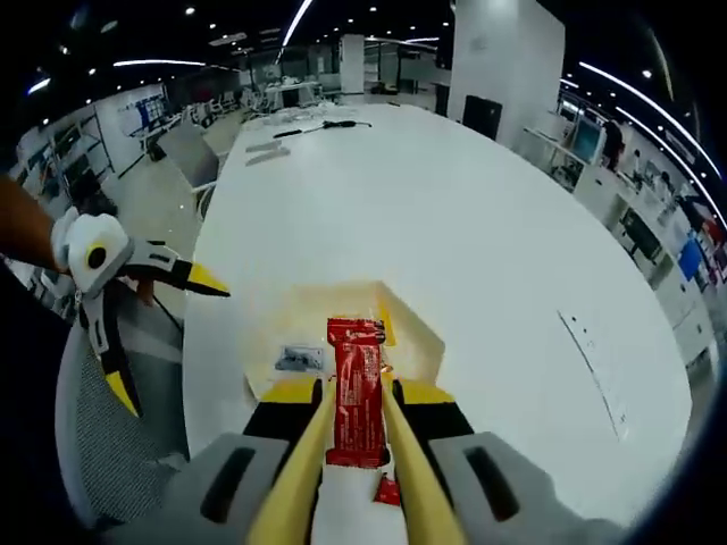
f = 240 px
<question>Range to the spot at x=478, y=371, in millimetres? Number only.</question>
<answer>251</answer>
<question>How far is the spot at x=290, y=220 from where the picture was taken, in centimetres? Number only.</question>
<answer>43.7</answer>
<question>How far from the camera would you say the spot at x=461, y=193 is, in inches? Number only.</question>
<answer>20.4</answer>
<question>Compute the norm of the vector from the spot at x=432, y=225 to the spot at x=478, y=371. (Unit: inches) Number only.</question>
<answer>11.0</answer>
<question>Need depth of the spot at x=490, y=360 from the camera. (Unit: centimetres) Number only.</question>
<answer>26.0</answer>
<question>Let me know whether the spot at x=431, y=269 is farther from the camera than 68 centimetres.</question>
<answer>no</answer>
